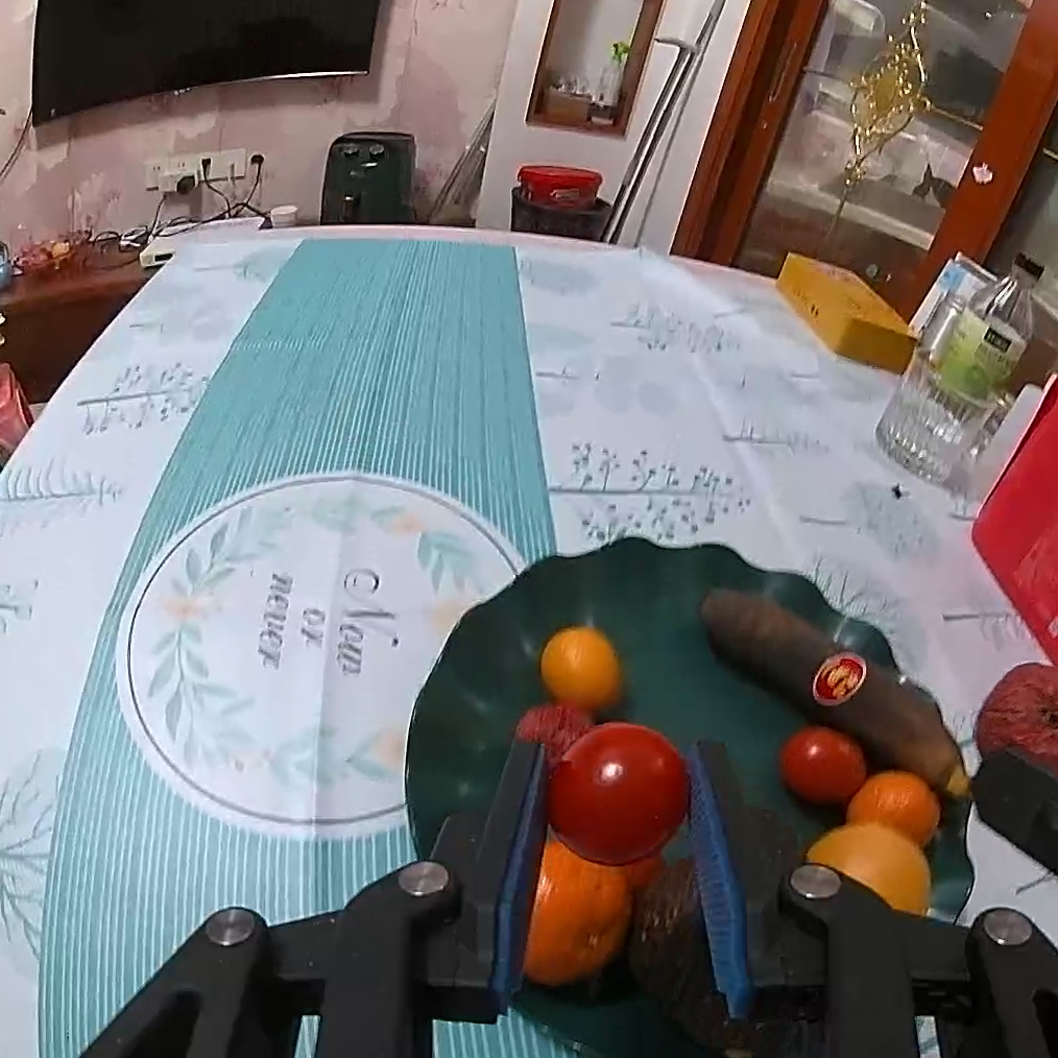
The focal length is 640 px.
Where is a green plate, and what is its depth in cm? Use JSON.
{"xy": [631, 590], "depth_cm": 30.2}
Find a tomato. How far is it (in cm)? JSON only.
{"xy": [620, 783], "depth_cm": 11.2}
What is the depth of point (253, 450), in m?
0.329
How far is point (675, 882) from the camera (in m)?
0.182
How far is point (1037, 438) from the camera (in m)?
0.352
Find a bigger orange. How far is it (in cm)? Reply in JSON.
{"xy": [585, 905], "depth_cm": 16.9}
